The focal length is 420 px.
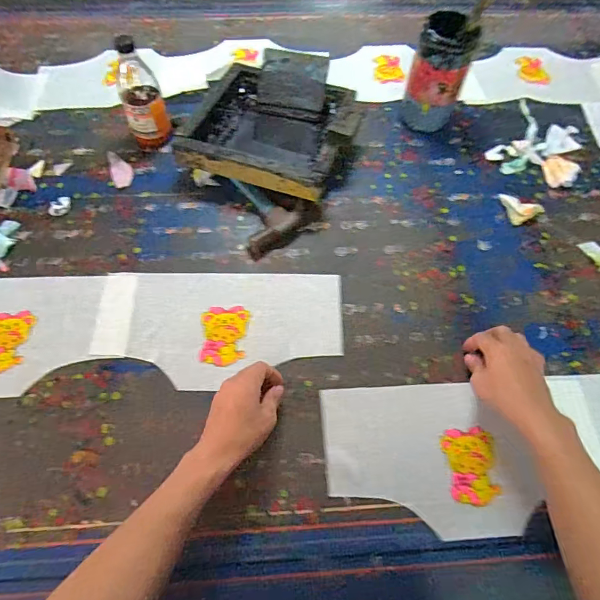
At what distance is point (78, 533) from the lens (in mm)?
481

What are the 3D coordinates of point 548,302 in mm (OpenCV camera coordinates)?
(364, 4, 611)

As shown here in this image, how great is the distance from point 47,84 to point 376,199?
2.244 feet

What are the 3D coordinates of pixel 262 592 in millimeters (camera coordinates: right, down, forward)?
(-41, 319, 455)

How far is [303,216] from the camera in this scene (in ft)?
2.210

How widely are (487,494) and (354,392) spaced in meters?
0.195

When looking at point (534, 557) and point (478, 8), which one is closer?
point (534, 557)

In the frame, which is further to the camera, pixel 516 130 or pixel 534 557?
pixel 516 130

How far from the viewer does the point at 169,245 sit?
2.162 ft

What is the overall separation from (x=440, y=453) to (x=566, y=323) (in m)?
0.272

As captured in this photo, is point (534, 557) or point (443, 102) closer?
point (534, 557)

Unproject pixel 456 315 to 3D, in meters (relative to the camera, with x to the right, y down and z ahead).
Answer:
(0.228, 0.022, 0.609)

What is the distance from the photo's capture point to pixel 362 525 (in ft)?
1.606

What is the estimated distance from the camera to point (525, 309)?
608 mm

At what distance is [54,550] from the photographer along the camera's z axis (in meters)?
0.476

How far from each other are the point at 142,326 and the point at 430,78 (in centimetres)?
59.7

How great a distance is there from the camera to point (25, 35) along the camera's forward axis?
0.888m

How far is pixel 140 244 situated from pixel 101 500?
365 millimetres

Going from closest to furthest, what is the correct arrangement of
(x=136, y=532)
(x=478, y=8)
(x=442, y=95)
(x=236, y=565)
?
(x=136, y=532), (x=236, y=565), (x=478, y=8), (x=442, y=95)

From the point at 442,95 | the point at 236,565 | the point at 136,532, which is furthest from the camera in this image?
the point at 442,95

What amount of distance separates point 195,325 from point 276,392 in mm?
160

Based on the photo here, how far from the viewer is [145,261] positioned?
647 millimetres

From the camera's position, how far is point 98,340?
0.577m
